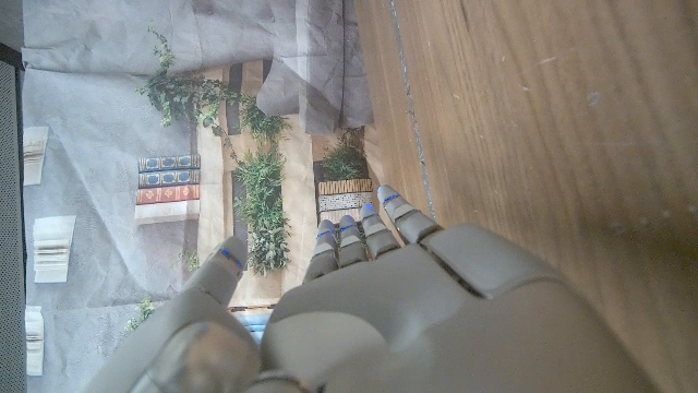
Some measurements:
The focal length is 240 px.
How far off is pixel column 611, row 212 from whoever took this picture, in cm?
9.1 cm
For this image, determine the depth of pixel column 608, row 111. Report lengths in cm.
8.7 cm
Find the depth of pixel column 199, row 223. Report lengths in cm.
52.9 cm
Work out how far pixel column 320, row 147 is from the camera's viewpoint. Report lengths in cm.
54.1 cm
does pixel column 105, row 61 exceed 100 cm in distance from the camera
no
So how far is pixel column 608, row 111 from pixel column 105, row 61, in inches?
36.0 in
